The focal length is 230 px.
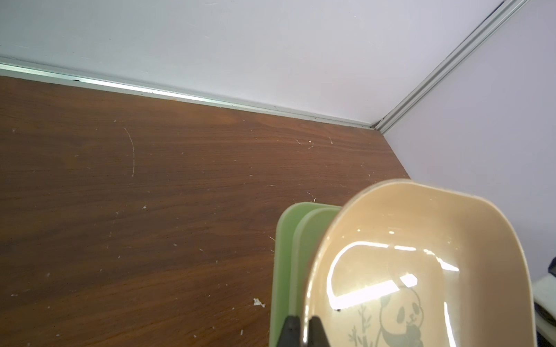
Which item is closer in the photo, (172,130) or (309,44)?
(172,130)

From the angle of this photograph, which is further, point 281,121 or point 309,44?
point 281,121

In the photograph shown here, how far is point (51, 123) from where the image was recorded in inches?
11.09

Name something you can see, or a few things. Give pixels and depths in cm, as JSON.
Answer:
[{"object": "beige panda tray", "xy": [416, 236], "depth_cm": 13.8}]

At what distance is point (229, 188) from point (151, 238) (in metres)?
0.118

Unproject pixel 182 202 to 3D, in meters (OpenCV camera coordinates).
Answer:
(-0.116, 0.035, 0.299)

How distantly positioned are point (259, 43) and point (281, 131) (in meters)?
0.154

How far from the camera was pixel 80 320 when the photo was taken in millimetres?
200

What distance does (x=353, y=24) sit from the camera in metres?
0.423

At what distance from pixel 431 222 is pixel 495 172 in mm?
610

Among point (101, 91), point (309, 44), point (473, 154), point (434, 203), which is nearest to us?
point (434, 203)

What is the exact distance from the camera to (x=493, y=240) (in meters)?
0.128

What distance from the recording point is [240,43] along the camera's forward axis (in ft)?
1.254

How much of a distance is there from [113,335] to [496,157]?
78.5 cm

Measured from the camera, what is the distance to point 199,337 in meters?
0.227

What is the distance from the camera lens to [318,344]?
7.1 cm

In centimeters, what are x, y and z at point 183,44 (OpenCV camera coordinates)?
(-13.1, -17.0, 35.6)

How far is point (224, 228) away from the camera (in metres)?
0.306
